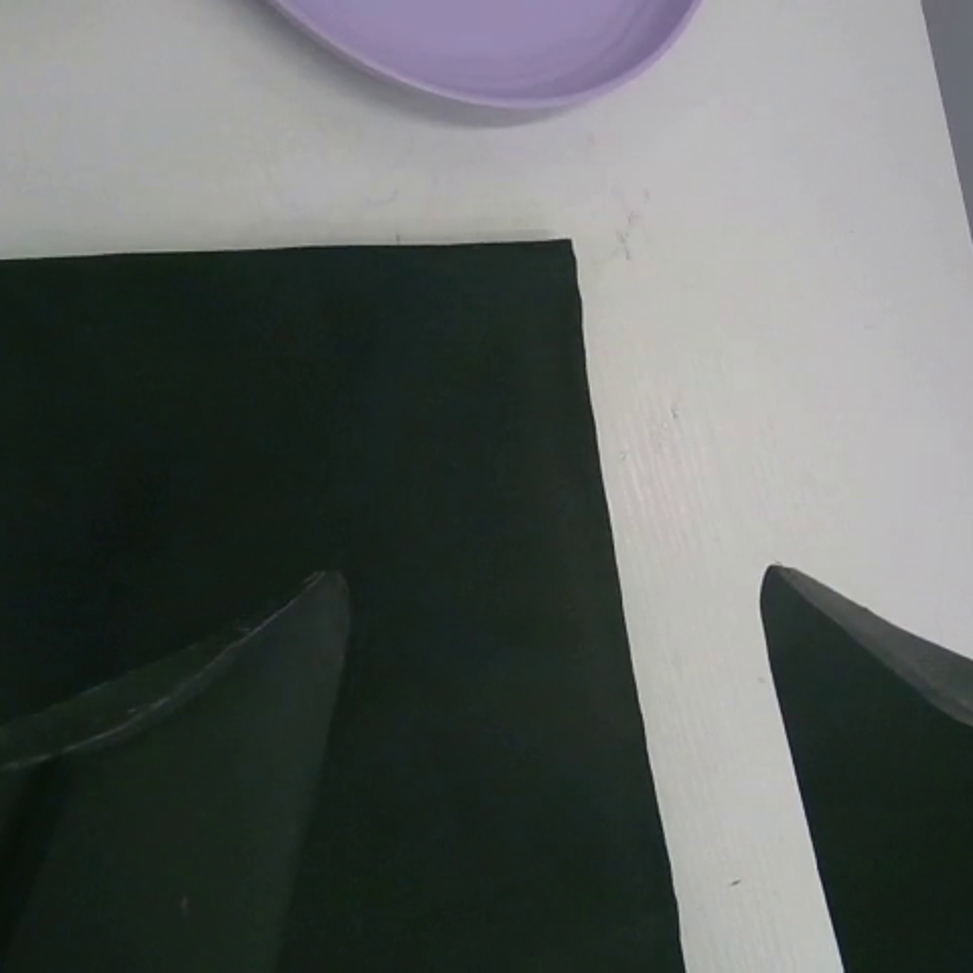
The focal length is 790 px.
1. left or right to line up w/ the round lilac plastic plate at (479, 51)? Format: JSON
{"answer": "left"}
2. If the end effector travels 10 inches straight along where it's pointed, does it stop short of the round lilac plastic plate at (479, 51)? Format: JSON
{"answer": false}
